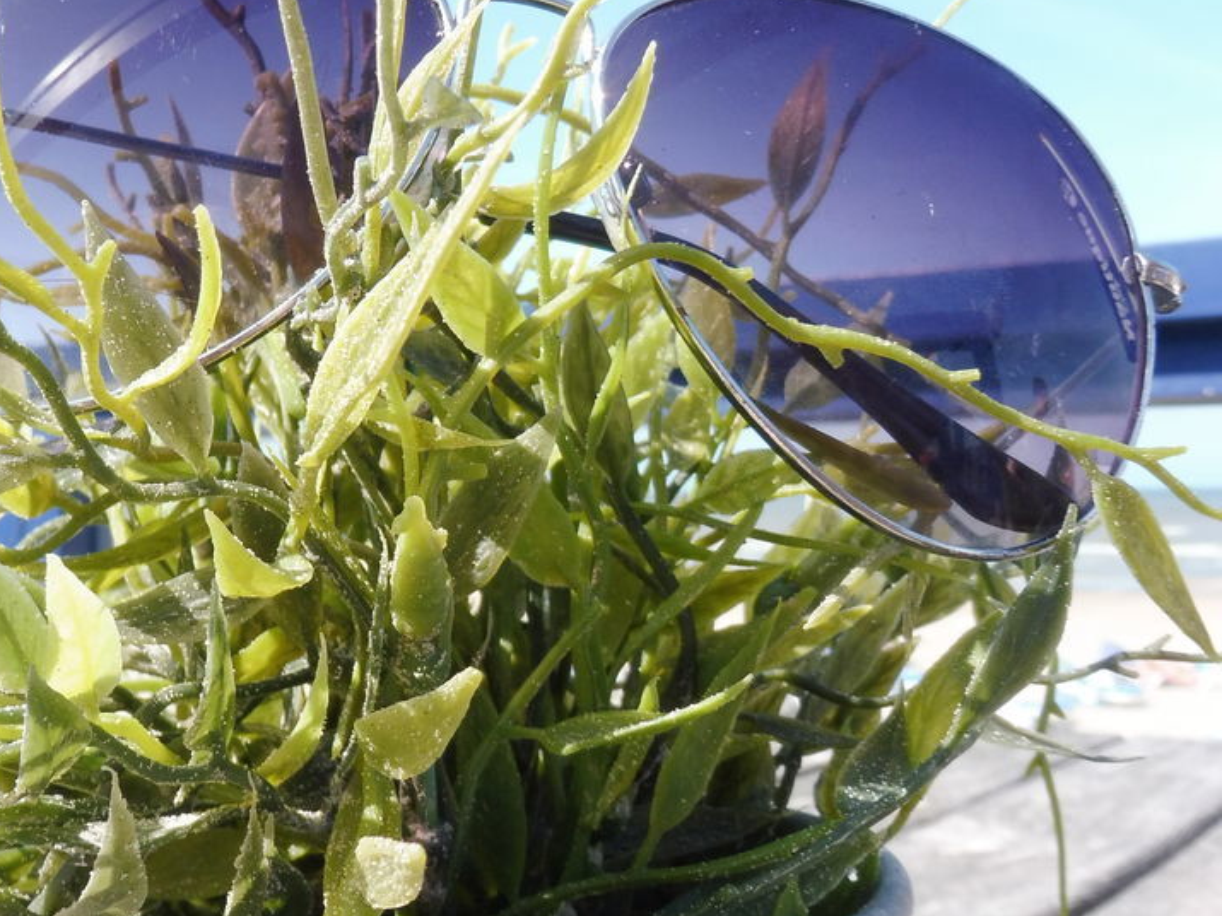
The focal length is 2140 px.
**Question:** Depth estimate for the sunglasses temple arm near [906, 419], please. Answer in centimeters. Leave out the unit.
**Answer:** 21.0

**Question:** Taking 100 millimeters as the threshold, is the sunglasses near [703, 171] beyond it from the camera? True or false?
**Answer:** True.

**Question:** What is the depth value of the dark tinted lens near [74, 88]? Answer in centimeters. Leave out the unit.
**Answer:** 21.1

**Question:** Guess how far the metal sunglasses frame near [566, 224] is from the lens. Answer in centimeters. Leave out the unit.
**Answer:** 21.5

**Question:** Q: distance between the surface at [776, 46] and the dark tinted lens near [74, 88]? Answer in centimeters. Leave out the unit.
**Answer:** 7.7

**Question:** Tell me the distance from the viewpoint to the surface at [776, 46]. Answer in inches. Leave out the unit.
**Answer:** 9.2

